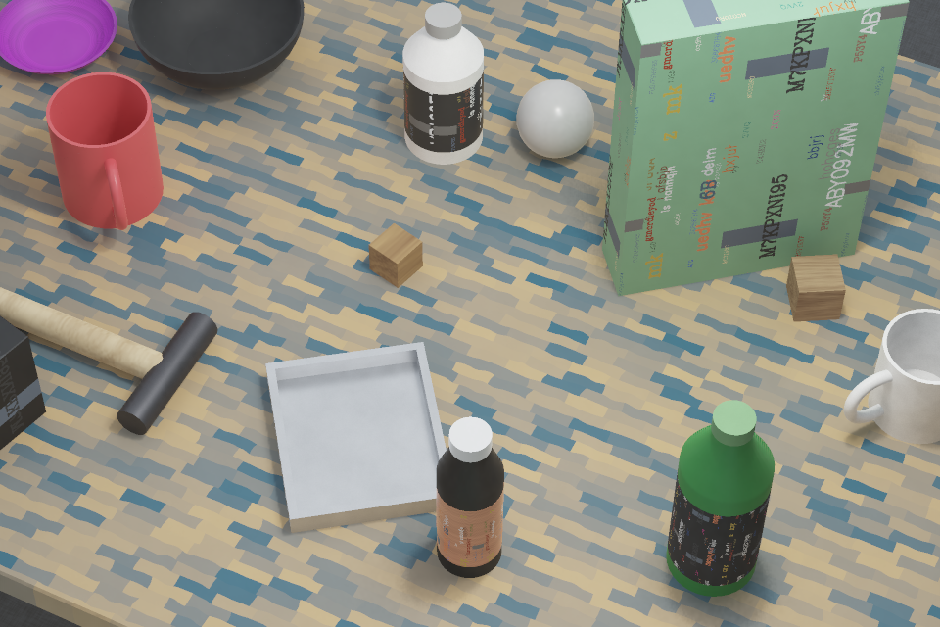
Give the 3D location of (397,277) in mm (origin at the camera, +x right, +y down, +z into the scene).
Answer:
(-60, -29, 1824)

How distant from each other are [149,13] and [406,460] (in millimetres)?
523

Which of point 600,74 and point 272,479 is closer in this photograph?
point 272,479

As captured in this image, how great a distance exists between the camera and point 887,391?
5.622 feet

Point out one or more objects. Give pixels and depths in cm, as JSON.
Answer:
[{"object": "hammer", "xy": [119, 353], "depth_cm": 176.0}]

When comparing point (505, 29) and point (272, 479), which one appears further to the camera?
point (505, 29)

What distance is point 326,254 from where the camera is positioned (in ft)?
6.091

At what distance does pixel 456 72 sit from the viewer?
6.045 ft

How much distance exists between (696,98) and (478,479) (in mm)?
335

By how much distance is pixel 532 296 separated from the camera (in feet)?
6.002

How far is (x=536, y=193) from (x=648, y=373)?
8.29 inches

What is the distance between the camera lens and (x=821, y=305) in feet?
5.905

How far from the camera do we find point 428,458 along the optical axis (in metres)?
1.724

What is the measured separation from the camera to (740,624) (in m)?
1.637

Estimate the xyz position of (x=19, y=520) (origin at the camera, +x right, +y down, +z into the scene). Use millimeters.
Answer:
(-341, 157, 1689)

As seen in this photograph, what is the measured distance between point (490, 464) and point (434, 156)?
0.420 metres

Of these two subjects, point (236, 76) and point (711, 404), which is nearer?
point (711, 404)

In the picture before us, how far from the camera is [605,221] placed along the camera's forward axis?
1828 millimetres
